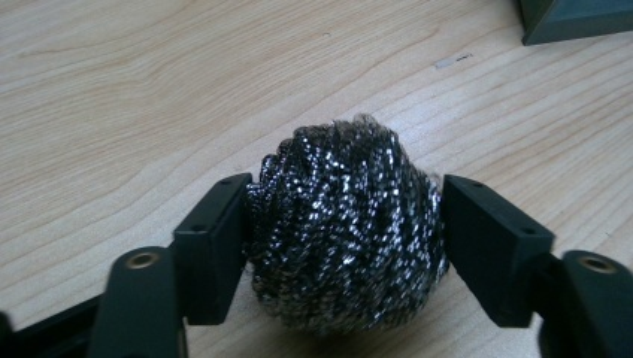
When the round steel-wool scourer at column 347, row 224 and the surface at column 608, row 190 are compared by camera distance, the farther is the surface at column 608, row 190.
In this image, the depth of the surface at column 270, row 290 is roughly 8 centimeters.
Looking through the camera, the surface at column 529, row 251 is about 6 centimeters away.
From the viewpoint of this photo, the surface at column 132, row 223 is 13 centimeters away.
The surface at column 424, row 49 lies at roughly 16 centimeters from the camera.
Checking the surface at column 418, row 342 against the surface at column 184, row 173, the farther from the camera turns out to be the surface at column 184, row 173.
